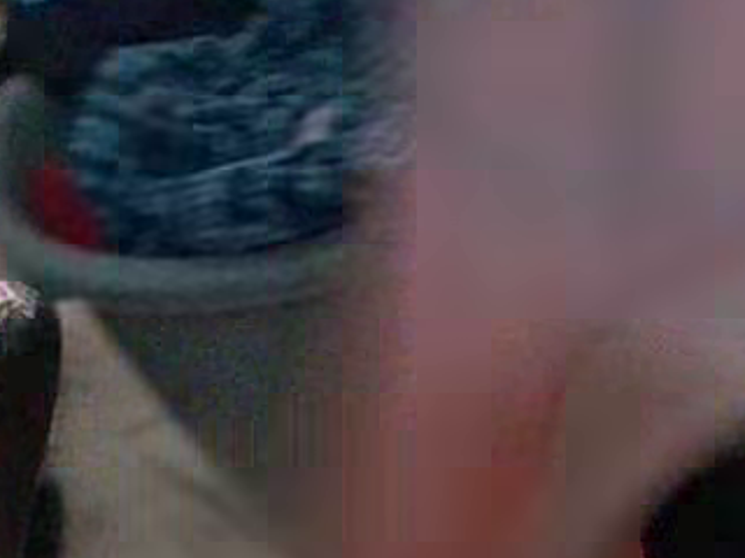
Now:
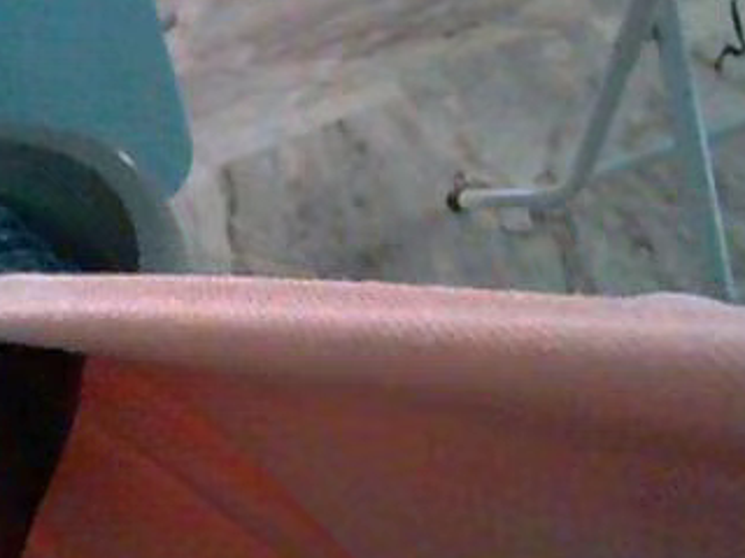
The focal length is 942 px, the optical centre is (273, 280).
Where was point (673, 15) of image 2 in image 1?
out of view
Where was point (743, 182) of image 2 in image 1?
out of view
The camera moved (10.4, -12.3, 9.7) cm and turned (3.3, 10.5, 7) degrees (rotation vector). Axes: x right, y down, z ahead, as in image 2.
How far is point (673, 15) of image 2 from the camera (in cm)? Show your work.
In image 1: out of view, so can't triangulate
Depth ≈ 71.0 cm
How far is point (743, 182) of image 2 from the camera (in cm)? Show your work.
In image 1: out of view, so can't triangulate
Depth ≈ 106.8 cm
